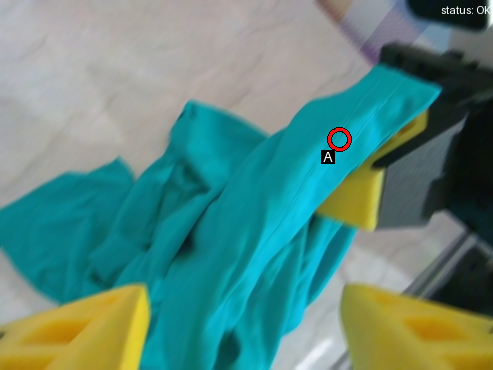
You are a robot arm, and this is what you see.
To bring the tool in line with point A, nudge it right.
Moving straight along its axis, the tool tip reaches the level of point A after 22mm.
